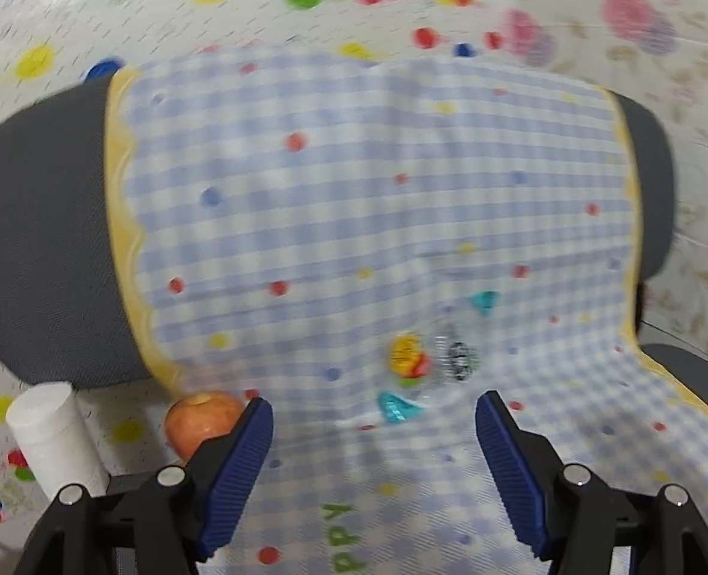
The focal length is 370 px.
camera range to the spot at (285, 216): 28.0 cm
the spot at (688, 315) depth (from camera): 46.1 cm
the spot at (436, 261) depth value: 33.9 cm
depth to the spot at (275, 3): 35.7 cm
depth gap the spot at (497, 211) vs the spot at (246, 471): 25.0 cm
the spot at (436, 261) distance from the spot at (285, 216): 14.6 cm
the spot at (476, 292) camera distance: 36.1 cm
